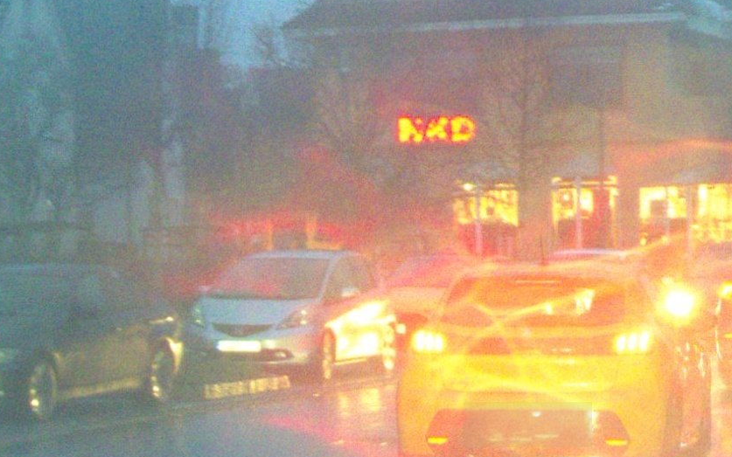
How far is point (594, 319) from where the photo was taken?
58.1ft

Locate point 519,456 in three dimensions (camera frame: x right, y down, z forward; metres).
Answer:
(0.90, 1.33, 17.57)

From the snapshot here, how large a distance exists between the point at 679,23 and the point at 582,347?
57.9 m

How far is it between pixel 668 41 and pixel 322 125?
21.5 m

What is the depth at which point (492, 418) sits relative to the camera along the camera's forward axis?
57.8 ft

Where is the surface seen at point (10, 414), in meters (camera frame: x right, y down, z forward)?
(-3.17, 1.65, 26.60)

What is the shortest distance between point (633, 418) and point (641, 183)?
57734 mm

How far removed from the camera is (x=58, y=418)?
26.8 meters

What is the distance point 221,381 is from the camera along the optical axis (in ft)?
102

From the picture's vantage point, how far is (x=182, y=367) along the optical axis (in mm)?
29738

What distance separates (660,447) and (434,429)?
52.7 inches

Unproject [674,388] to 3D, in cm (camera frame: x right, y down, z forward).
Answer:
(181, 93, 1760)

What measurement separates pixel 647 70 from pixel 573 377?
57960 mm

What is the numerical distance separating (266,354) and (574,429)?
16813mm

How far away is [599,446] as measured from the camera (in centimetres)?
1759

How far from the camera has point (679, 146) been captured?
245 feet

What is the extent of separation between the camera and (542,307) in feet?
58.2

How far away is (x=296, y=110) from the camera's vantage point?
149 feet
